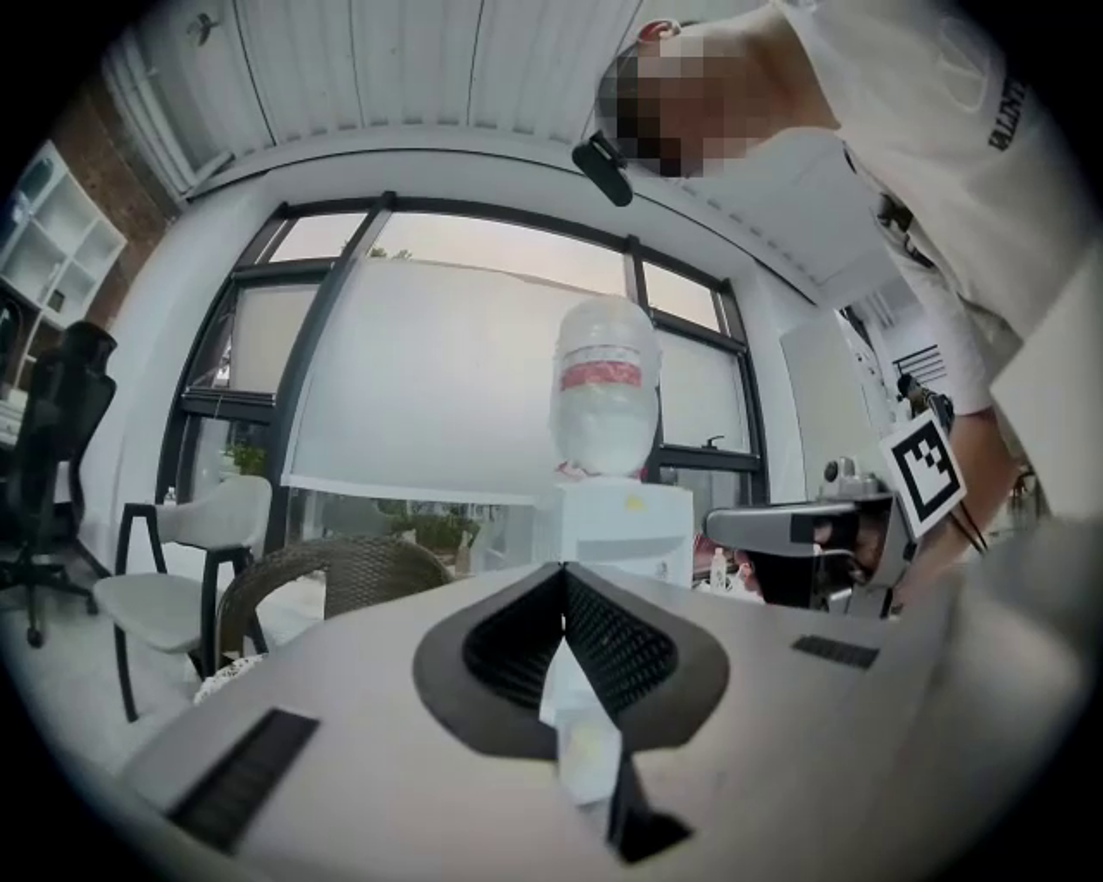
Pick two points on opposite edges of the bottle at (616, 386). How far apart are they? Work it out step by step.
Physical size ≈ 24.6 cm
Endpoints: (554, 385), (656, 388)
Apparent size = √((656 − 554)² + (388 − 385)²) = 102 px
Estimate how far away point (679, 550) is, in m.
0.49
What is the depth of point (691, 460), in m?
1.28
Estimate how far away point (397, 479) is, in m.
0.94
